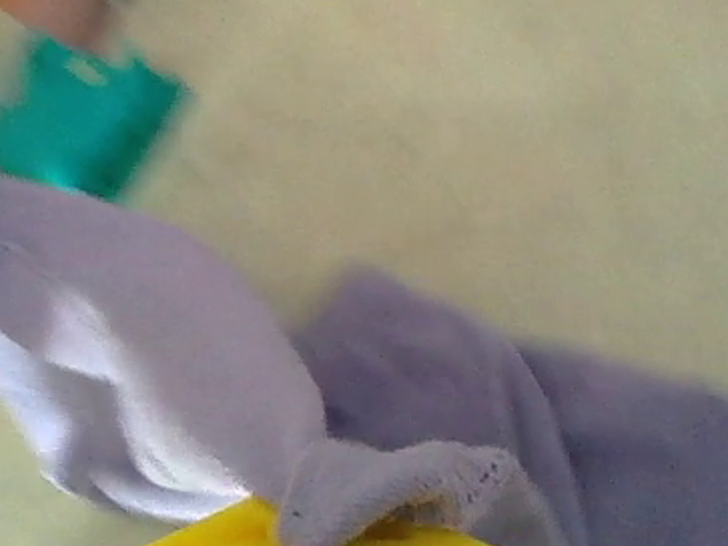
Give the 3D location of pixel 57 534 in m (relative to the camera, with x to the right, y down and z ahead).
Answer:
(-0.212, 0.181, 0.535)

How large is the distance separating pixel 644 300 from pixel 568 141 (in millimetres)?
104

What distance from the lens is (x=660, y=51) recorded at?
424 mm

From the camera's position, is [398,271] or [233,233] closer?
[398,271]

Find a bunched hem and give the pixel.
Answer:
(394, 480)

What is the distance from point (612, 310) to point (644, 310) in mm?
15

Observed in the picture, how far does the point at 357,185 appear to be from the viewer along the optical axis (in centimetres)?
51.0

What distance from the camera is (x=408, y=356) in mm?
417

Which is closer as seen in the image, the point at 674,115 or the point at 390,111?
the point at 674,115

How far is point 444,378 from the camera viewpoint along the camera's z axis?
399mm

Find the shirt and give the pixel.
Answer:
(73,336)

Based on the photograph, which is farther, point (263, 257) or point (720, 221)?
point (263, 257)

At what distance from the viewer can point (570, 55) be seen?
456 millimetres

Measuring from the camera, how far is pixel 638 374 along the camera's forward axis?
0.363 meters

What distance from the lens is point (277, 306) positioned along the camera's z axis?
1.659 ft

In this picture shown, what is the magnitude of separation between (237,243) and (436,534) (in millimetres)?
486

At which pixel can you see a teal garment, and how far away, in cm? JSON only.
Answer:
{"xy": [83, 115], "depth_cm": 67.0}

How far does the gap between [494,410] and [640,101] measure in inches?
7.12

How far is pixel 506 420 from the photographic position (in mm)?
368

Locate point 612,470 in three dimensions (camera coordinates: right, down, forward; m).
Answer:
(0.105, 0.084, 0.348)
